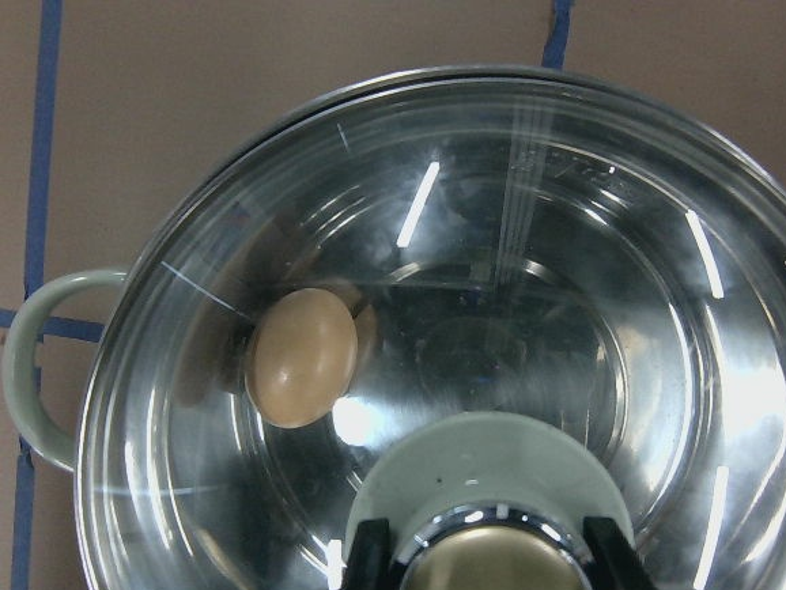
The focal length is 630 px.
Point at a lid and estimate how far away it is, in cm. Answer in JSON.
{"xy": [620, 299], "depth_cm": 26.7}
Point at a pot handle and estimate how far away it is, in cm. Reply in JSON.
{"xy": [56, 445], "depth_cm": 20.7}
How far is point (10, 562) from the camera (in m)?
0.346
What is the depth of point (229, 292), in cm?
21.2
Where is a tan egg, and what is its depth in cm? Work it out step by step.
Location: (303, 343)
Edges: (287, 428), (315, 289)
Size in the image = √((315 − 287)² + (428 − 289)²) = 142 px
True size ≈ 5.7 cm
Depth = focal length × true size ÷ size in the image = 630 × 5.7 ÷ 142 = 25.3 cm
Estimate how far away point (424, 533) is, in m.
0.135
